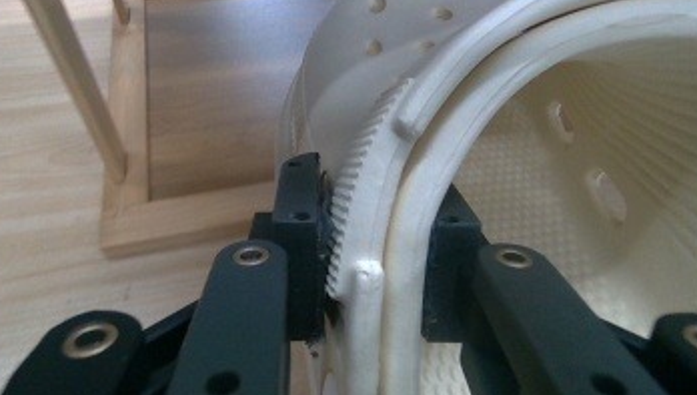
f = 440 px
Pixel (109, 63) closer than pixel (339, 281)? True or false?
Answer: False.
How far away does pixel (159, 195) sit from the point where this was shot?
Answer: Looking through the camera, pixel (159, 195) is about 202 mm away.
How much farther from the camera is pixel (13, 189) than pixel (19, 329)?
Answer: Subtracting the depth of pixel (19, 329) from that of pixel (13, 189) gives 37 mm.
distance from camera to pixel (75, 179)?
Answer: Judging by eye, pixel (75, 179) is 208 mm from the camera.
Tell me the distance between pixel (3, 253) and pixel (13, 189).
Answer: The 3D distance between pixel (3, 253) and pixel (13, 189) comes to 36 mm.
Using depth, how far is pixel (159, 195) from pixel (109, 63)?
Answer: The straight-line distance between pixel (159, 195) and pixel (109, 63) is 115 mm.
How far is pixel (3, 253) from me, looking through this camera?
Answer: The distance from the camera to pixel (3, 253) is 182 mm.
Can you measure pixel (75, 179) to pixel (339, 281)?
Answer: Between pixel (75, 179) and pixel (339, 281), the distance is 189 mm.
